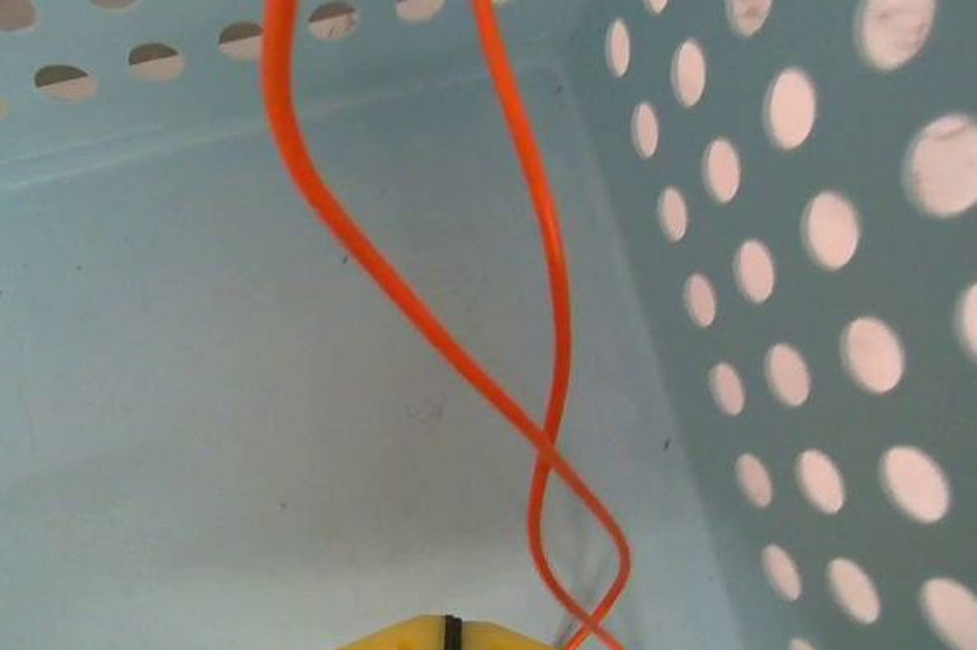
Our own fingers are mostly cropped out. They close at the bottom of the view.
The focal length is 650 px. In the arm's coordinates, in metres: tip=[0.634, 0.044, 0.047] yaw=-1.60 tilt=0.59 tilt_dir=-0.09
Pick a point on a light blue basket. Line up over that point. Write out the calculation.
Light blue basket: at (205, 469)
Going straight down, the gripper lands at: (447, 618)
Error right in the image ≈ -0.044 m
Error up in the image ≈ 0.027 m
Image right, in the arm's axes = (cos(yaw), sin(yaw)) = (cos(-1.60), sin(-1.60)) = (-0.029, -1.000)
Image up, in the arm's axes = (-sin(yaw), cos(yaw)) = (1.000, -0.029)
Move = error right × image right + error up × image up = -0.044 × (-0.029, -1.000) + 0.027 × (1.000, -0.029) = (0.028, 0.043) m
Target = tip + move = (0.634, 0.044) + (0.028, 0.043) = (0.662, 0.087) m
Distance to move = √(0.028² + 0.043²) = 0.051 m
Already lined up (within 0.02 m)? 0.051 ≥ 0.02, so no
